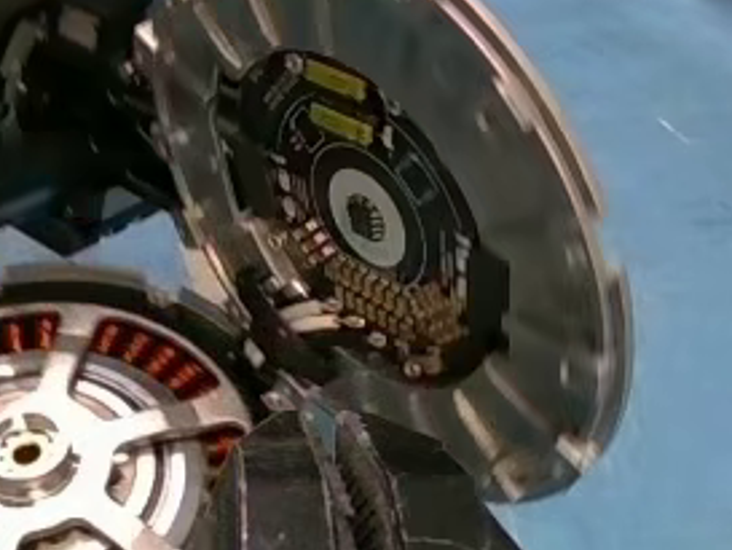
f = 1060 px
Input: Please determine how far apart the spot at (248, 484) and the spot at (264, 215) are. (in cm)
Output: 10.3
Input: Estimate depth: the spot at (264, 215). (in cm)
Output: 18.0
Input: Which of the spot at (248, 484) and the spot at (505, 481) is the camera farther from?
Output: spot at (505, 481)
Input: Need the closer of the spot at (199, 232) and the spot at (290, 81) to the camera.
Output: spot at (290, 81)
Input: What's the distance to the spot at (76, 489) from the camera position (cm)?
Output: 17.0
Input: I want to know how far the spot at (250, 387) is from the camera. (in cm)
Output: 19.1
